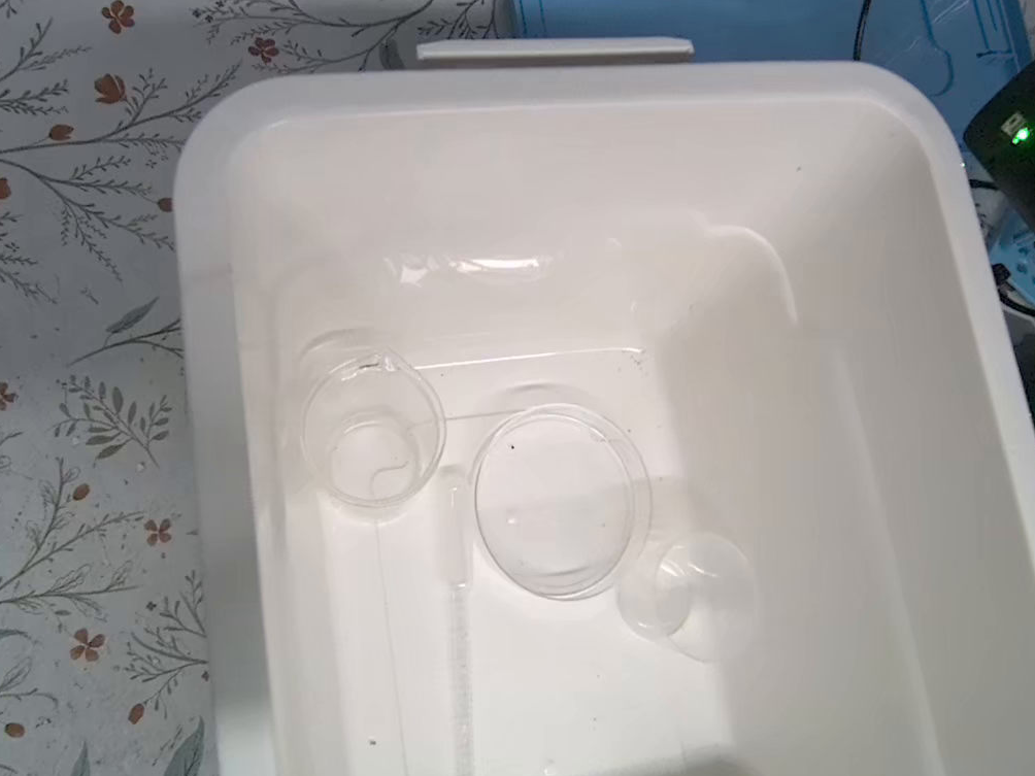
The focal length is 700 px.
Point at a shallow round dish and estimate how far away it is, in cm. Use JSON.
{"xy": [556, 480], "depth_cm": 35.8}
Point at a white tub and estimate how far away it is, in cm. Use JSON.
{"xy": [687, 243], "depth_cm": 27.9}
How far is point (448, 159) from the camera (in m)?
0.210
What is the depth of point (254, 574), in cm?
16.5
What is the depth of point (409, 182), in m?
0.216
